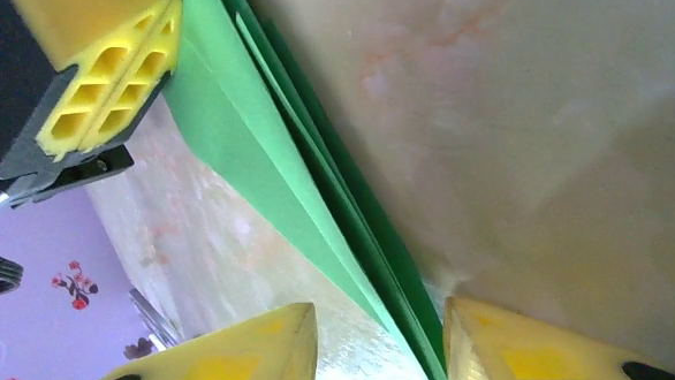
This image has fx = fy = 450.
lateral/vertical alignment correction for the bright green paper sheet at (262, 135)
Answer in a sentence.
Lining up the fingers on the bright green paper sheet at (262, 135) means moving them 31 millimetres left and 24 millimetres up.

What forward distance along the tool axis separates the fingertips from the bright green paper sheet at (262, 135)? Answer in a sentence.
The remaining forward travel before the fingers are even with the bright green paper sheet at (262, 135) is 42 millimetres.

